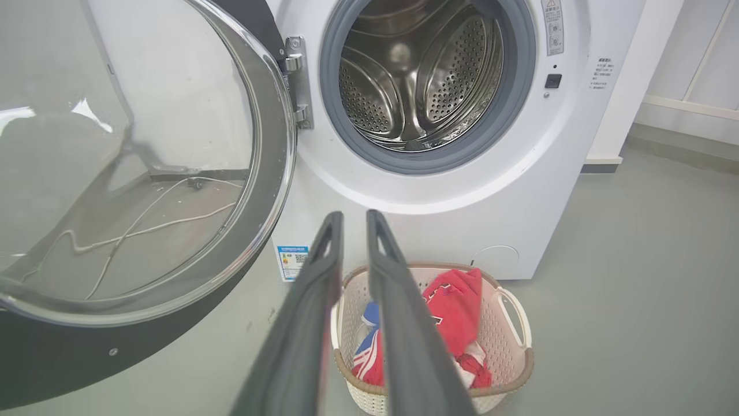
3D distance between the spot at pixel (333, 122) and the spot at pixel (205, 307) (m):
0.344
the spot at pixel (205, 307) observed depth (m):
0.362
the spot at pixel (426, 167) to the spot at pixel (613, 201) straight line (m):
0.925
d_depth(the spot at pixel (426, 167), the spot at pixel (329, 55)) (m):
0.101
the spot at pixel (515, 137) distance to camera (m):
0.512
